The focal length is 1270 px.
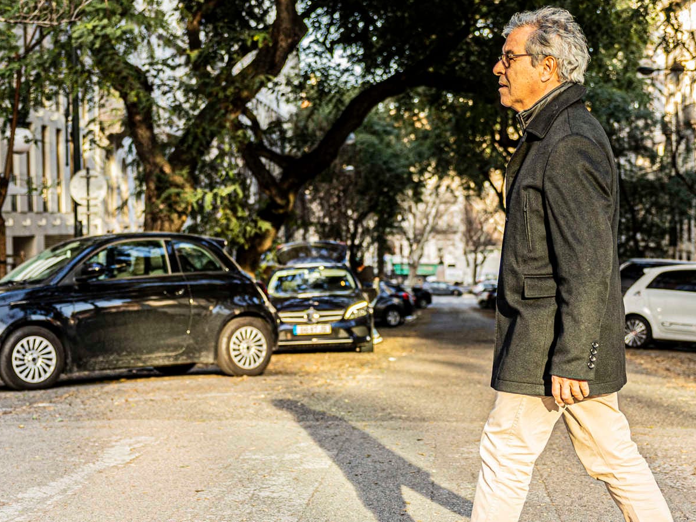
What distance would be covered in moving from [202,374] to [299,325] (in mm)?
3568

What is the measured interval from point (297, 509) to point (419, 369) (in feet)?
30.6

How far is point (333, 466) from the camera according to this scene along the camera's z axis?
25.9ft

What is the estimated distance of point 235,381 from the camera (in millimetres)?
14186

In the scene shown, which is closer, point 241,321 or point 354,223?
point 241,321

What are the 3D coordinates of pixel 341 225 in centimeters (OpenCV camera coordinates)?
(-28, -164, 5839)

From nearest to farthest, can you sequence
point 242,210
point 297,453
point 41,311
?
point 297,453
point 41,311
point 242,210

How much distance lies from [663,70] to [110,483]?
32867 millimetres

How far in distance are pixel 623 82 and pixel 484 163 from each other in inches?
540

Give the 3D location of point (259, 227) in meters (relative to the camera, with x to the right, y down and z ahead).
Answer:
(-1.66, -0.62, 23.86)

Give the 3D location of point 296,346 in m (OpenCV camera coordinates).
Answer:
(-0.79, 1.32, 19.72)

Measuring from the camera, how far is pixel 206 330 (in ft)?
47.7

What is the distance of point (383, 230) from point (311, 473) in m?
51.2

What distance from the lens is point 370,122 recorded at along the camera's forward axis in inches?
2037

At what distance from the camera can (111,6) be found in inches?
703

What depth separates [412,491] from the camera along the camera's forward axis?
23.0 feet

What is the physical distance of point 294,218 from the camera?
2578 cm

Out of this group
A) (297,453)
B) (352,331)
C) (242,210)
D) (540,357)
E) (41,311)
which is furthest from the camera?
(242,210)

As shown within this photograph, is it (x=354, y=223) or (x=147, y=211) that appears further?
(x=354, y=223)

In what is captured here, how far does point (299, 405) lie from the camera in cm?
1141

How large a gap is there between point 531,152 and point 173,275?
34.1 feet

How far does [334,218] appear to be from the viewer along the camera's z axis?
58.5 m

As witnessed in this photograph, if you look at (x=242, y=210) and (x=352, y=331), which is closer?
(x=352, y=331)
